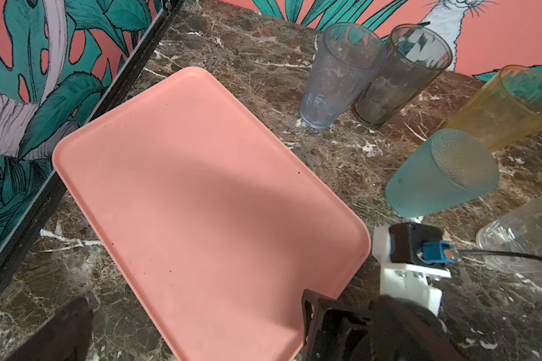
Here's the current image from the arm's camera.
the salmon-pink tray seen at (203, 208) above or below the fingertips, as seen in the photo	Above
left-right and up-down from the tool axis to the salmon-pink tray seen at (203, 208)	Left: 1.2 in and down: 6.3 in
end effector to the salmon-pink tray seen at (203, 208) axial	10.0 in
